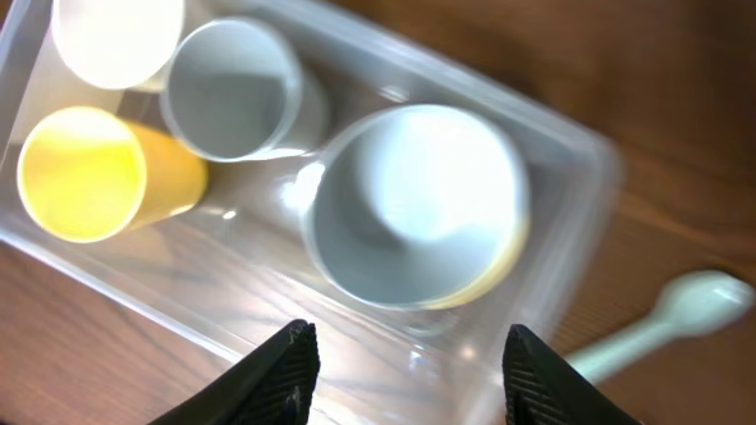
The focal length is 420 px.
Operator: Is the end effector's horizontal position to the right of the spoon near (x=706, y=297)? (yes/no)
Robot: no
Operator: State whether the container near (x=211, y=270) appears to the right or left of the fingertips in the image.
Robot: left
